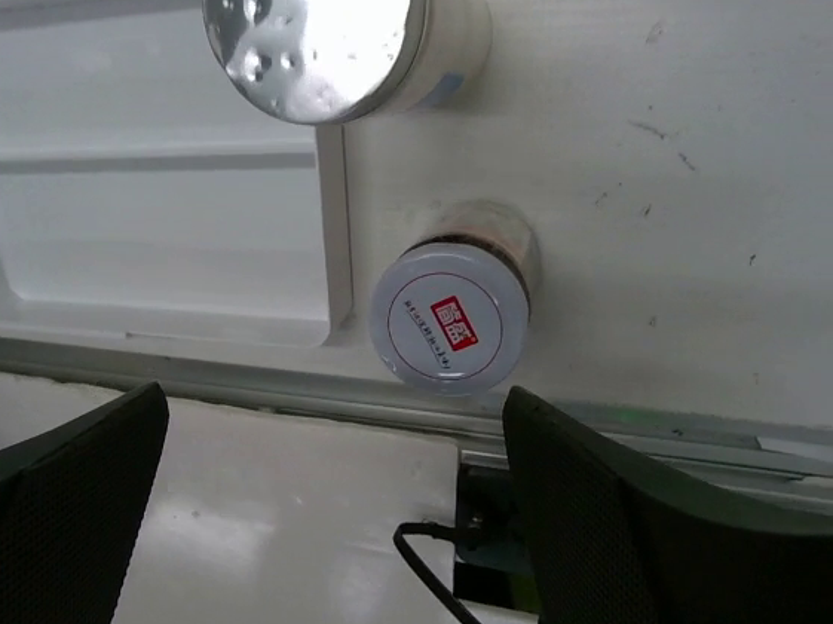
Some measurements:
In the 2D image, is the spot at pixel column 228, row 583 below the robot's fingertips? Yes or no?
yes
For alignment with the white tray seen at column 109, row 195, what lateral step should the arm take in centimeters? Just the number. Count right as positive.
-14.9
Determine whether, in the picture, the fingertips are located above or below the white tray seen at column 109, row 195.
below
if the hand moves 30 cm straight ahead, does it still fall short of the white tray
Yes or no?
no
